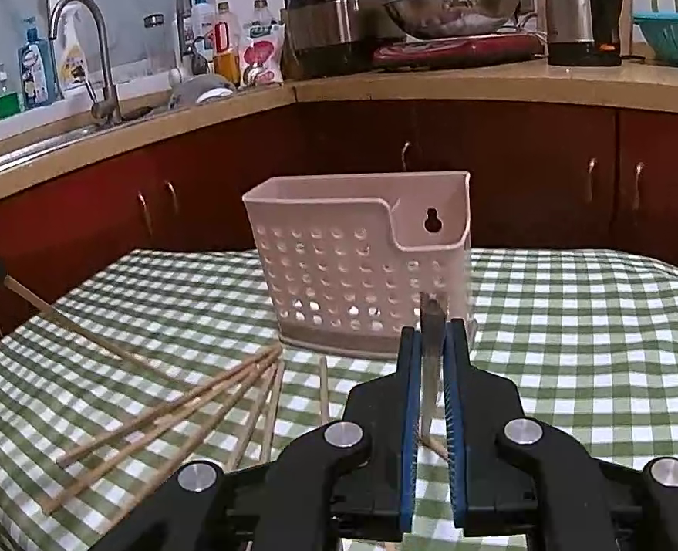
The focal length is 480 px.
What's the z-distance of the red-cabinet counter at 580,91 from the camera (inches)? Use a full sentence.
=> From where the picture was taken, the red-cabinet counter at 580,91 is about 21.9 in away.
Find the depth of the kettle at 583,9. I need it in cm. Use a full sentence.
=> The camera sees the kettle at 583,9 at a depth of 66.6 cm.
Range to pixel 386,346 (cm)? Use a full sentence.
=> Pixel 386,346 is at a depth of 40.2 cm.
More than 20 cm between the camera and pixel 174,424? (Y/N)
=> Y.
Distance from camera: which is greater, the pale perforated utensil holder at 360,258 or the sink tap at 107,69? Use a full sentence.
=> Between the pale perforated utensil holder at 360,258 and the sink tap at 107,69, the more distant from the lens is the sink tap.
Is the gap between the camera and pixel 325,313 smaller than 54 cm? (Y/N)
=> Y.
